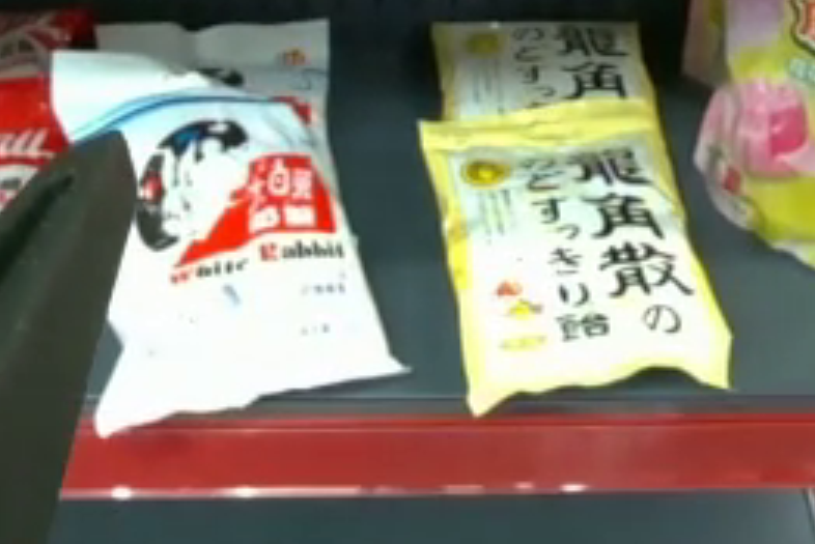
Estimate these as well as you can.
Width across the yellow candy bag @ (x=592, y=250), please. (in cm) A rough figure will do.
That'd be about 12 cm.
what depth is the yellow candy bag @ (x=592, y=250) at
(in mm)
Roughly 485 mm.
